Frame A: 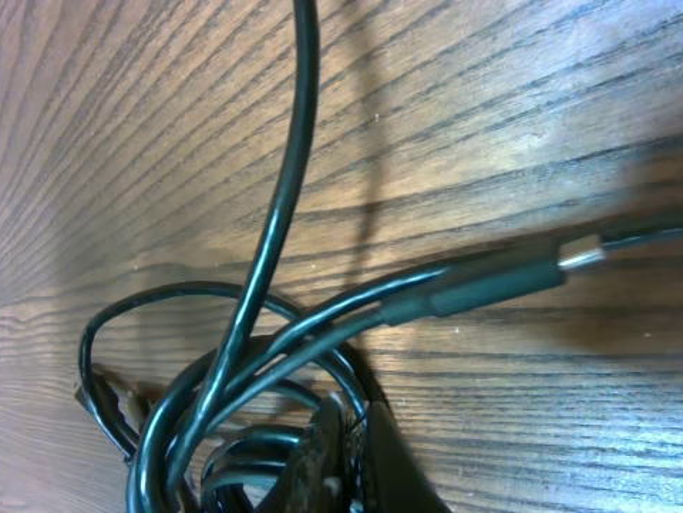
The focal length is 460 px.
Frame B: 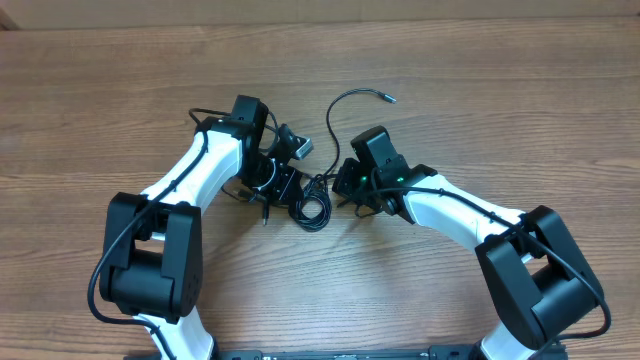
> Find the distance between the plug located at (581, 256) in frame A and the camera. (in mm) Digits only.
90
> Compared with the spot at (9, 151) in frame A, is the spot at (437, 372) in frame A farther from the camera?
no
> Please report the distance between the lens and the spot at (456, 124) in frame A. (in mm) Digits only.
102
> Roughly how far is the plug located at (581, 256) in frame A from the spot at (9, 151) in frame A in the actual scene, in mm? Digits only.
285
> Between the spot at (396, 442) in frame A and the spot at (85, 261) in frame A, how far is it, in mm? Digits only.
207
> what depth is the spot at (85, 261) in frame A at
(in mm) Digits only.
229
